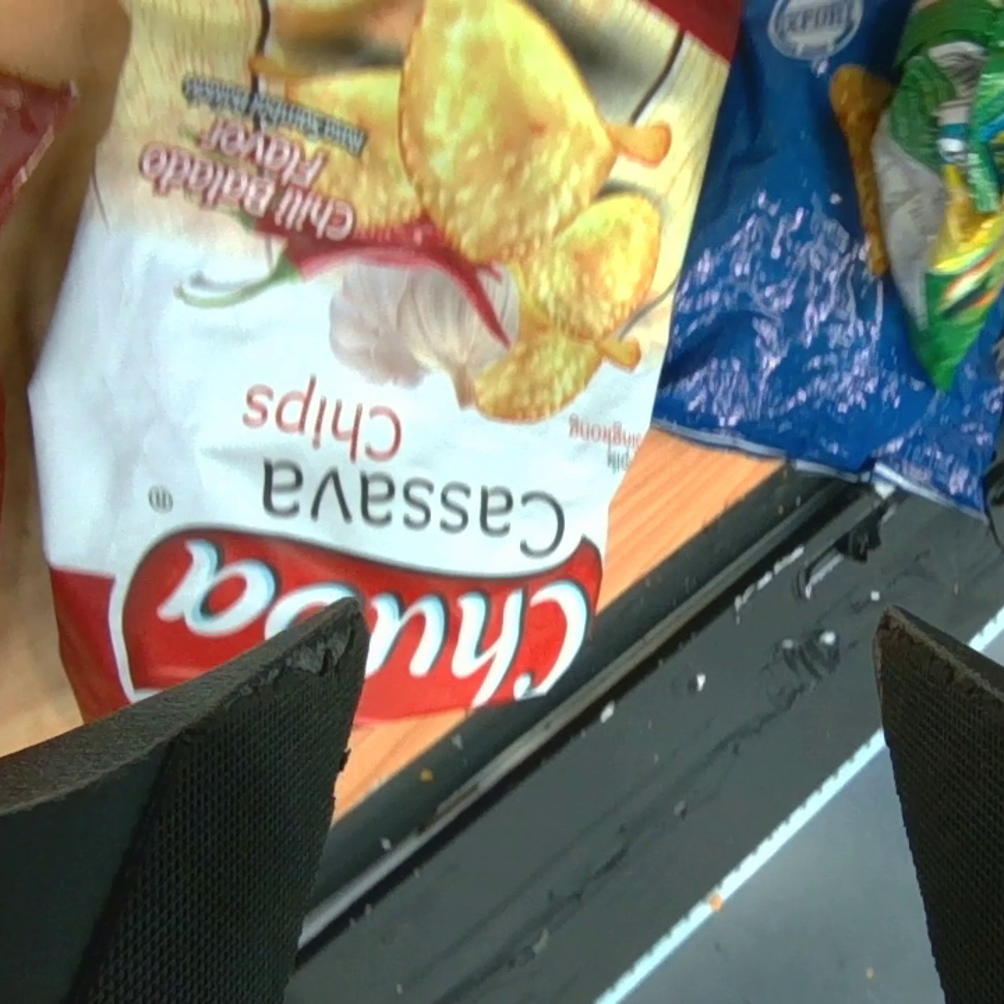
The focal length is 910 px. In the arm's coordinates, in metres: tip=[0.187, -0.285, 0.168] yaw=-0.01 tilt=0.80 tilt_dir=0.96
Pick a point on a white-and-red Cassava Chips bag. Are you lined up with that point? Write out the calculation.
White-and-red Cassava Chips bag: at (346, 419)
Spot straight below the gripper: (417, 497)
Offset right in the image ~ -0.016 m
Offset up in the image ~ 0.022 m
Image right, in the arm's axes = (cos(yaw), sin(yaw)) = (cos(-0.01), sin(-0.01)) = (1.000, -0.010)
Image up, in the arm's axes = (-sin(yaw), cos(yaw)) = (0.010, 1.000)
Move = offset right * image right + offset up * image up = -0.016 * (1.000, -0.010) + 0.022 * (0.010, 1.000) = (-0.016, 0.022) m
Target = tip + move = (0.187, -0.285) + (-0.016, 0.022) = (0.171, -0.263) m
Length of the move = sqrt((-0.016)**2 + 0.022**2) = 0.027 m
Lined up (within 0.02 m)? 0.027 >= 0.02, so no
